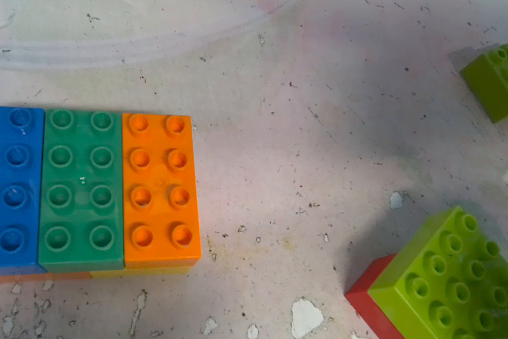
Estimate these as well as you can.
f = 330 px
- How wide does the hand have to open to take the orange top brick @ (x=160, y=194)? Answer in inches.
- Close to 1.2 in.
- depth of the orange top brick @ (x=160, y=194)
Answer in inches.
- About 5.6 in from the camera.
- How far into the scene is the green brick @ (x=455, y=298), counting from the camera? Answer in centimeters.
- It's roughly 14.9 cm from the lens.
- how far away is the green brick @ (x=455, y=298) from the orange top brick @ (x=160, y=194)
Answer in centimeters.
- It comes to 14.0 cm.
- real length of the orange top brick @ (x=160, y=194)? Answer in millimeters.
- I'd put the orange top brick @ (x=160, y=194) at 64 mm.
